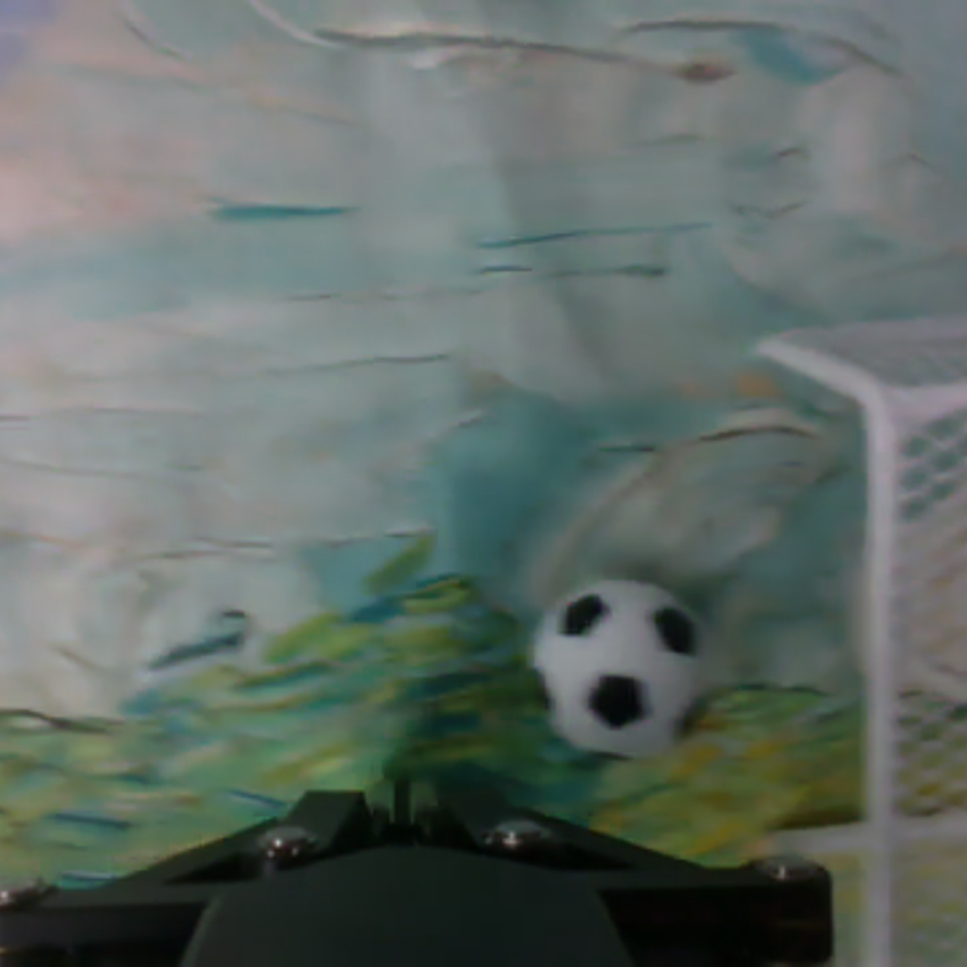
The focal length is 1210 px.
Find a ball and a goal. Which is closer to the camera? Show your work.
Ball: pixel (616, 667), depth: about 22.2 cm
Goal: pixel (954, 581), depth: about 25.2 cm
Compare the depths: 22.2 < 25.2
Closer to the camera: ball
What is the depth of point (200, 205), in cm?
22.9
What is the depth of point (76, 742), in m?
0.25
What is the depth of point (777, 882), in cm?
12.1
